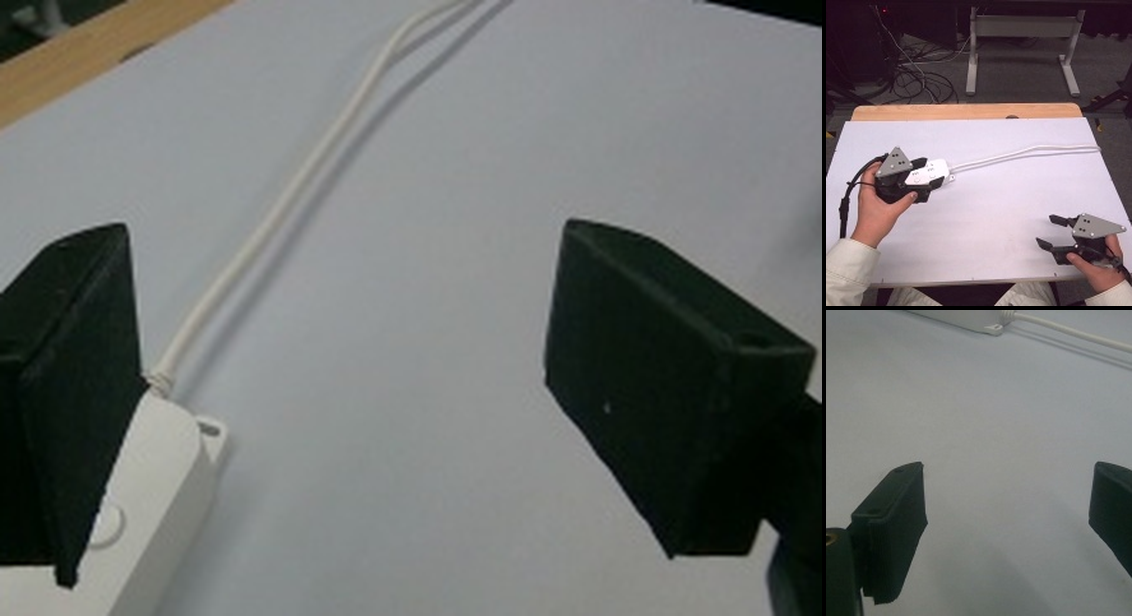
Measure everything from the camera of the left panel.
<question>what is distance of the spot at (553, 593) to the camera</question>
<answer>~23.5 cm</answer>
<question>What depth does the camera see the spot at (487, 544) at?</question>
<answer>~24.4 cm</answer>
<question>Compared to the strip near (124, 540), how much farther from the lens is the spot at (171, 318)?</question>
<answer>~10.0 cm</answer>
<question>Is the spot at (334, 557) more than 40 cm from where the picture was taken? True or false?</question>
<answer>false</answer>
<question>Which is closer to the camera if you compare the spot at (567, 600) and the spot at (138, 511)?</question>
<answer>the spot at (138, 511)</answer>
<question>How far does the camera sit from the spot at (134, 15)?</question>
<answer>~50.0 cm</answer>
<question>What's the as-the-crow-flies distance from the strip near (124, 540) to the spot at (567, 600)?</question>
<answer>~13.6 cm</answer>
